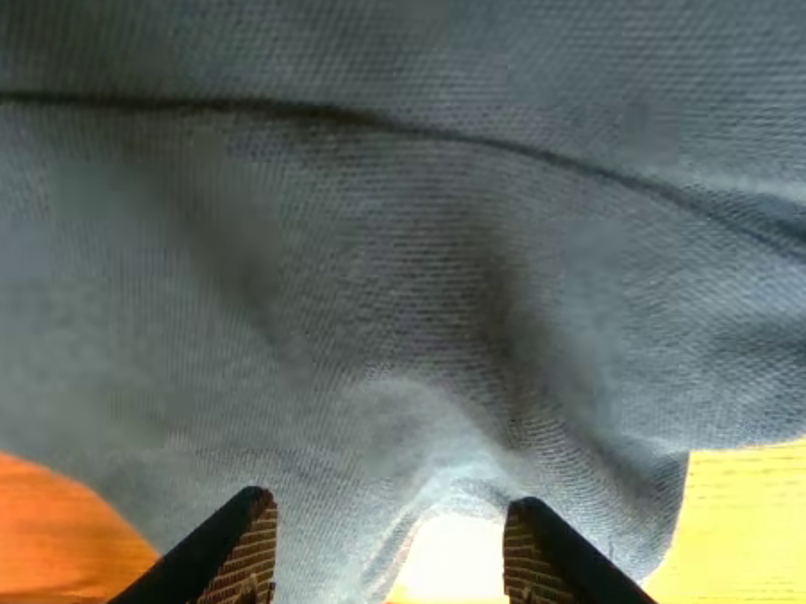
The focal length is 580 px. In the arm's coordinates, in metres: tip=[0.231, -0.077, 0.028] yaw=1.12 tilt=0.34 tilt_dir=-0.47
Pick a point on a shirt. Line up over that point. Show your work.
Shirt: at (356, 260)
Going straight down, the gripper lands at: (392, 340)
Offset right in the picture ≈ -0.007 m
Offset up in the picture ≈ 0.019 m
Picture right, in the arm's axes = (cos(yaw), sin(yaw)) = (cos(1.12), sin(1.12)) = (0.436, 0.900)
Picture up, in the arm's axes = (-sin(yaw), cos(yaw)) = (-0.900, 0.436)
Move = offset right × picture right + offset up × picture up = -0.007 × (0.436, 0.900) + 0.019 × (-0.900, 0.436) = (-0.020, 0.002) m
New position = tip + move = (0.231, -0.077) + (-0.020, 0.002) = (0.211, -0.075) m
Distance to move = √((-0.020)² + 0.002²) = 0.02010 m
Lined up before the move (within 0.02 m)? 0.02010 ≥ 0.02, so no
